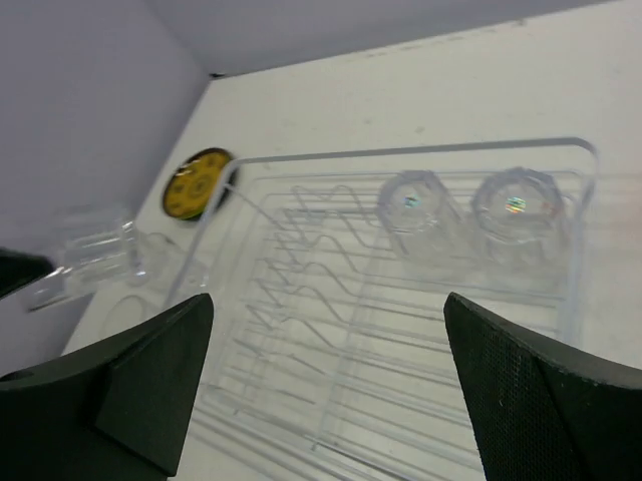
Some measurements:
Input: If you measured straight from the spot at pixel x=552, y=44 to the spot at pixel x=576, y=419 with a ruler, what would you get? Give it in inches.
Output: approx. 21.6 inches
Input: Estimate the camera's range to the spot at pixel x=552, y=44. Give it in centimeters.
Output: approx. 48.3 centimeters
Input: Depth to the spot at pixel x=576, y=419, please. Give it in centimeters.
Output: approx. 7.3 centimeters
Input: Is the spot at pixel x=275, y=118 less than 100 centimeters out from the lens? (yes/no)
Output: yes
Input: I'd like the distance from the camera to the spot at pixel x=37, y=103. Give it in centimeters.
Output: approx. 66.9 centimeters
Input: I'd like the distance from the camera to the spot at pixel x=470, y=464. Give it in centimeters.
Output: approx. 32.8 centimeters
